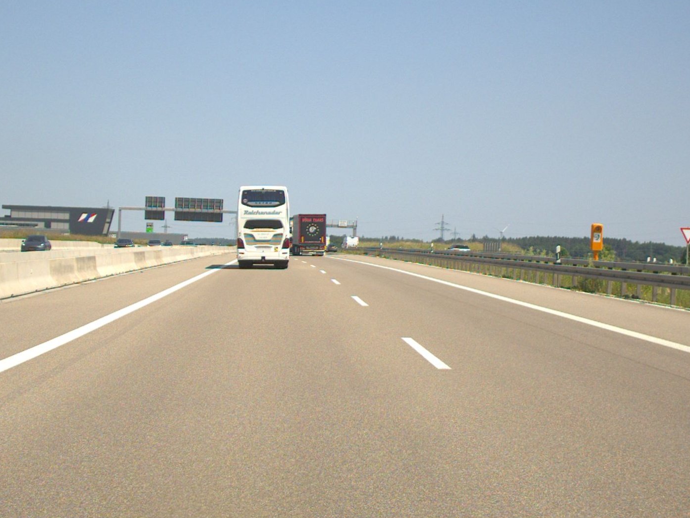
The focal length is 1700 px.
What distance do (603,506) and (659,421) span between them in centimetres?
475

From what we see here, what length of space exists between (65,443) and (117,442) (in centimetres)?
40

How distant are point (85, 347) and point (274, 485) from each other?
12964 mm

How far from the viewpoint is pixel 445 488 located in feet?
34.0

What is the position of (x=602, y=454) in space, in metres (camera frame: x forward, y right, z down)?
(12.11, 1.83, 1.38)

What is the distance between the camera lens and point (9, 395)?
52.4 ft

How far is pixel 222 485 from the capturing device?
10456mm

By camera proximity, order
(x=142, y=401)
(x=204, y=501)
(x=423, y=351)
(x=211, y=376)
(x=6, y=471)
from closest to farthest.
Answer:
(x=204, y=501)
(x=6, y=471)
(x=142, y=401)
(x=211, y=376)
(x=423, y=351)

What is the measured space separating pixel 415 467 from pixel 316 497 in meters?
1.47

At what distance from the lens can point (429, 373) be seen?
18.9m

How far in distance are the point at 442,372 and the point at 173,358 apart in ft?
12.3

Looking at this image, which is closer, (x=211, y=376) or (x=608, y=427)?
(x=608, y=427)

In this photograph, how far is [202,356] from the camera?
21.3 m

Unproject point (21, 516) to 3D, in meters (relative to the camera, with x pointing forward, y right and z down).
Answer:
(9.24, -1.77, 1.39)

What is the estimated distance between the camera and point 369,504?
31.8 feet

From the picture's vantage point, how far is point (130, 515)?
30.5 feet

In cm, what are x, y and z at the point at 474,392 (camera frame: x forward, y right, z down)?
(1698, 129, 132)

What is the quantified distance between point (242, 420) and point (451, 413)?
6.23 ft

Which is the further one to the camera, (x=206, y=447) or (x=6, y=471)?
(x=206, y=447)

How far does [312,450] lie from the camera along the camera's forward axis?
1210cm

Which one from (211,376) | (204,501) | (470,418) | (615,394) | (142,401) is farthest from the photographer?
(211,376)

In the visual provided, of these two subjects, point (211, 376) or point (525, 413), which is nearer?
point (525, 413)

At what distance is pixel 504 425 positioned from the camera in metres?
13.8
